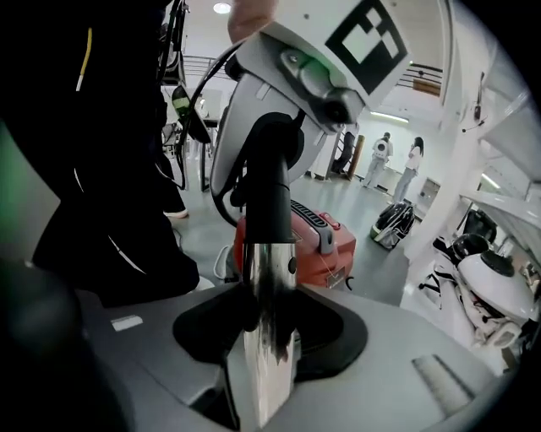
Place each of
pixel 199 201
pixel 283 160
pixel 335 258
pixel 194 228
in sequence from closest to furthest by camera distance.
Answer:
pixel 283 160 < pixel 335 258 < pixel 194 228 < pixel 199 201

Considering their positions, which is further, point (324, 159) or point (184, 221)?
point (324, 159)

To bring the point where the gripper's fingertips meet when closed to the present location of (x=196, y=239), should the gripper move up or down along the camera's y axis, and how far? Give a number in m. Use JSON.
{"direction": "down", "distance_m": 0.079}

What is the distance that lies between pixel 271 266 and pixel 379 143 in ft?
13.80

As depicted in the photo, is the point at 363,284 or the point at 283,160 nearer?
the point at 283,160

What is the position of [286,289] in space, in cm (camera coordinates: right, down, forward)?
(1.1, 4.9, 8.1)

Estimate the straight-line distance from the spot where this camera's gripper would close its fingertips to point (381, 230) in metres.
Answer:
1.22

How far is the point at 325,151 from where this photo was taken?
7.367 feet

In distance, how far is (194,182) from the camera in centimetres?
154.1

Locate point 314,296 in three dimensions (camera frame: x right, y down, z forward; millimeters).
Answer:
(27, 49, 71)

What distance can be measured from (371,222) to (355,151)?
9.325 feet

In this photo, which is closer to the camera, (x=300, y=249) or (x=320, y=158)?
(x=300, y=249)

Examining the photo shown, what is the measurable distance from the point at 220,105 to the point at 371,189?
16.171 ft

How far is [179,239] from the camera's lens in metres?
0.74

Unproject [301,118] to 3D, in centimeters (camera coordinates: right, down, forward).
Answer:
(2.6, -8.4, 8.8)

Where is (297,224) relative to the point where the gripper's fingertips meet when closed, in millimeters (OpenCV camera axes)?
(61, -42, 142)

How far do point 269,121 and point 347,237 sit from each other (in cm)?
25.8

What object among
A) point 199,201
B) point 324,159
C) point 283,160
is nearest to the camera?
point 283,160

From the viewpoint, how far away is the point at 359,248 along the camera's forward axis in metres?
0.88

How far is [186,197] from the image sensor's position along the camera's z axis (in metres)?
1.19

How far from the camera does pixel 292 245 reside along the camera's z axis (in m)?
0.09

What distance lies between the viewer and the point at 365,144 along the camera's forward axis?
3.10 meters

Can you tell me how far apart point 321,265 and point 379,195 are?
11.704 feet

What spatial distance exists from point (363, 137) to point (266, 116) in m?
4.28

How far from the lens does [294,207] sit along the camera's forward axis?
22.9cm

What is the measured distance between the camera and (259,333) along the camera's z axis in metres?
0.07

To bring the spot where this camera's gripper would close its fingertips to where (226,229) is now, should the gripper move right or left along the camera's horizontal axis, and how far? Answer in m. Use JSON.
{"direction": "left", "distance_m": 0.314}
